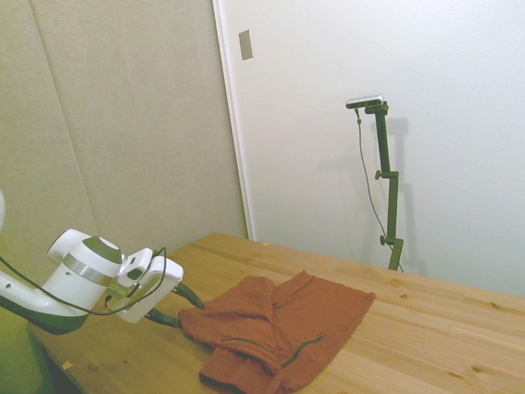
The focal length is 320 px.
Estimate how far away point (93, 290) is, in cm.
59.3
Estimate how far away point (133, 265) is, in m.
0.697
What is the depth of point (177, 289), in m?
0.749
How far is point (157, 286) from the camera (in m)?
0.733
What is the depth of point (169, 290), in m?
0.750
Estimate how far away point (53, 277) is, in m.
0.585
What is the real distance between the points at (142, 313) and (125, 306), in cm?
4.1
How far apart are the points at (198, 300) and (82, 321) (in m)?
0.266
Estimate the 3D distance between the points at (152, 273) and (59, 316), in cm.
19.2
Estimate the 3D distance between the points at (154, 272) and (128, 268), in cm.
5.7
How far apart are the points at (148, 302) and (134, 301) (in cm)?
3.5
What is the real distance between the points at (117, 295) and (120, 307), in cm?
7.3
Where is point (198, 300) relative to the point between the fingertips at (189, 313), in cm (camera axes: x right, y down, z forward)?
2.6, -3.8, -1.7
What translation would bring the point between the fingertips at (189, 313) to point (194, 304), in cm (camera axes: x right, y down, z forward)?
1.7, -3.5, -3.2
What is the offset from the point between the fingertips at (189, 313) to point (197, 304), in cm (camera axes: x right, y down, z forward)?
2.4, -3.5, -3.0
